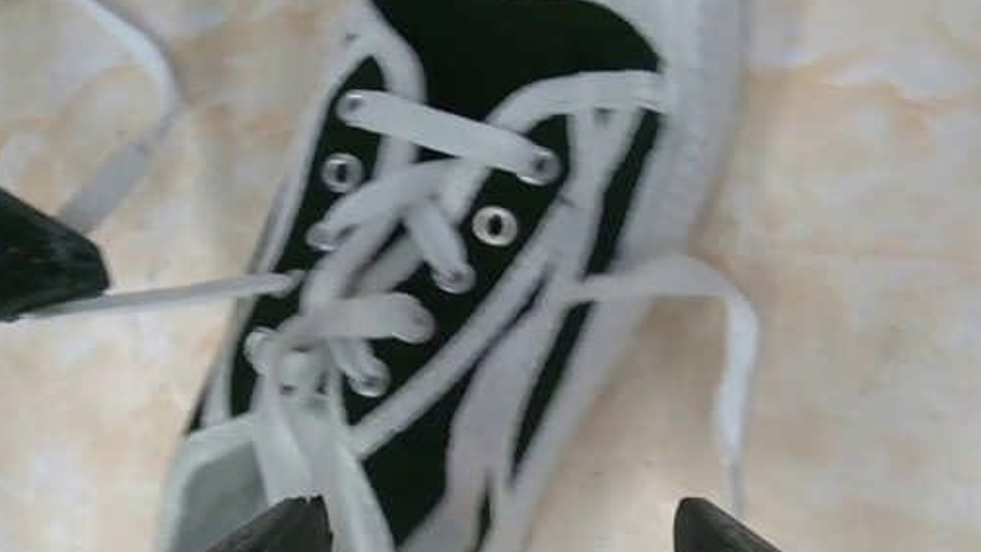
- How far ahead of your fingertips is the shoe @ (519, 127), counting only the way the gripper faces?
- Roughly 8.5 centimeters
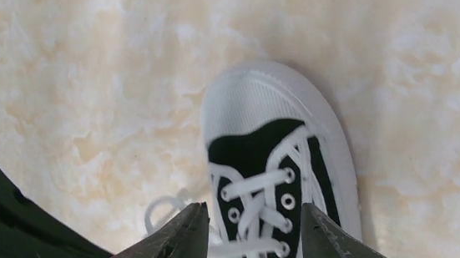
- How far ahead of your fingertips is the sneaker, counting only the way the gripper faces?
- Roughly 6.5 centimeters
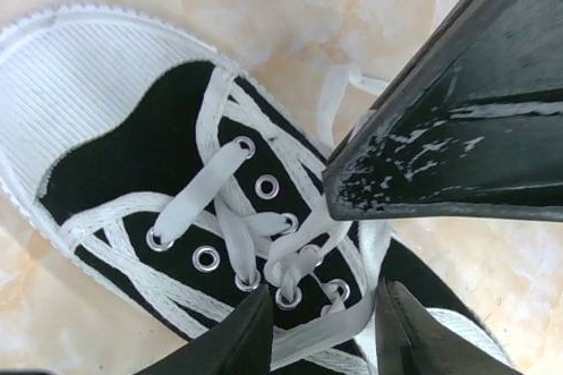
- How far ahead of your fingertips is the shoe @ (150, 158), counting only the way the gripper faces?
- Roughly 4.0 centimeters
